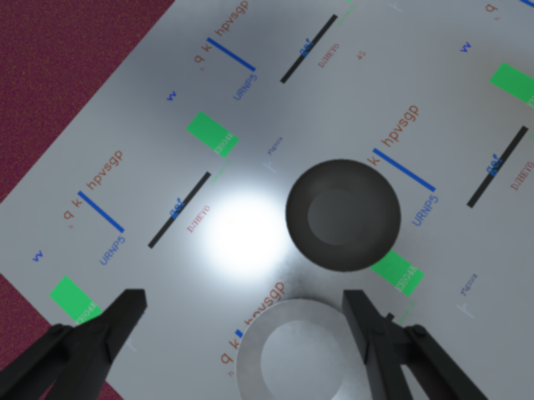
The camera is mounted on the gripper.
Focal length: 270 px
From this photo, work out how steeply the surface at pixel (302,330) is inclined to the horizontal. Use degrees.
0
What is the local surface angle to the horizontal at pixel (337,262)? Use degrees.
53
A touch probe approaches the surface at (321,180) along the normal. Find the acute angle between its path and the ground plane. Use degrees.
48
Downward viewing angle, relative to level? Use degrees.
80
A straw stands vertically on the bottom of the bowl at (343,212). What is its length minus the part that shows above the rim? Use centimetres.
5.3
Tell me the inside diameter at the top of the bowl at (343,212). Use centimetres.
17.2
